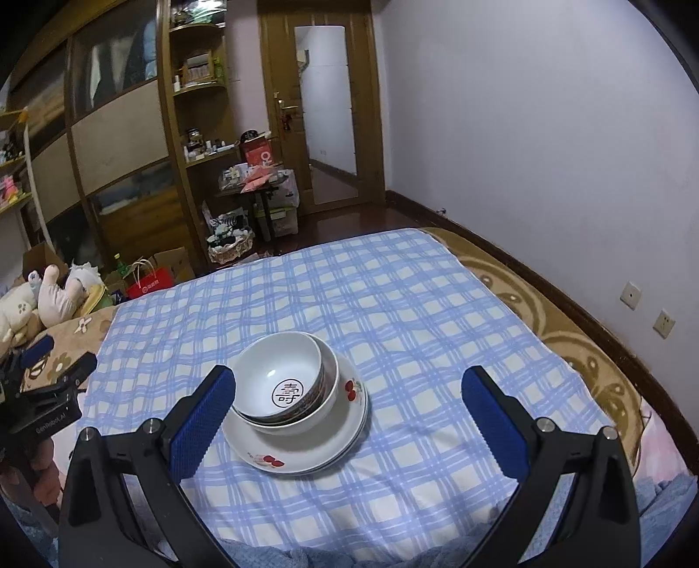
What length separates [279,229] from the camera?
1.802 metres

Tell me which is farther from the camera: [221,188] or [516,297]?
[221,188]

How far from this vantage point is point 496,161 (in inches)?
44.63

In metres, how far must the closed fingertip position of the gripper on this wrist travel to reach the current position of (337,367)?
0.159

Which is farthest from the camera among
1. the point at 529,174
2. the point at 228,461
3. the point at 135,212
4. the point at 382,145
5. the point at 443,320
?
the point at 382,145

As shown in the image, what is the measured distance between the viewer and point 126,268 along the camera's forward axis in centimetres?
106.6

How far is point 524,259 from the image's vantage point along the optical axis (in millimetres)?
1166

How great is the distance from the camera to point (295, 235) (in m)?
1.884

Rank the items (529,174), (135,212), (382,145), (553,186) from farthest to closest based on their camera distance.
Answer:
(382,145)
(135,212)
(529,174)
(553,186)

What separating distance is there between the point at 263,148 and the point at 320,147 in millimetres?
535

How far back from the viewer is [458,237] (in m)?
0.705

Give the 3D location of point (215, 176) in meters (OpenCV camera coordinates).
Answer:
(-0.836, -0.714, 1.444)

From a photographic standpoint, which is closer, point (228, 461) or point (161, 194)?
point (228, 461)

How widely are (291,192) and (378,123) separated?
1.035 meters

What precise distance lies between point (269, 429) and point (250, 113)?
207.2 centimetres

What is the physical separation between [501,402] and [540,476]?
34 millimetres

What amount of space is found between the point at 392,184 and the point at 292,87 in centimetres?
122.8

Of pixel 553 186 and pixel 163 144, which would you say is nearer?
pixel 553 186

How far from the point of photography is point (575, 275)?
2.899 feet

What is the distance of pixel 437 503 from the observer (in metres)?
0.206

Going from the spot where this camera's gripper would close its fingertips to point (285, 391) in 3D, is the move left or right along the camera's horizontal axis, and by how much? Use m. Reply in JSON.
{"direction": "left", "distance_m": 0.076}

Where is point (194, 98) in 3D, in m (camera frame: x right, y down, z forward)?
(-0.925, -1.144, 1.113)

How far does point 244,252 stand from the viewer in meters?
1.465

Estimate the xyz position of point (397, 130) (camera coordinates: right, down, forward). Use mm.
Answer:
(403, -1293, 1898)

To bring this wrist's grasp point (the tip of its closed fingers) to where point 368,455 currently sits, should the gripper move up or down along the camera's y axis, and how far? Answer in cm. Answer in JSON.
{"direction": "down", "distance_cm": 15.5}

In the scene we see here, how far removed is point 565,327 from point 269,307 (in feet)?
1.903

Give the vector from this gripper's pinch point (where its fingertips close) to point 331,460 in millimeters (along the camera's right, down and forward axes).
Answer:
(-19, 150, 123)
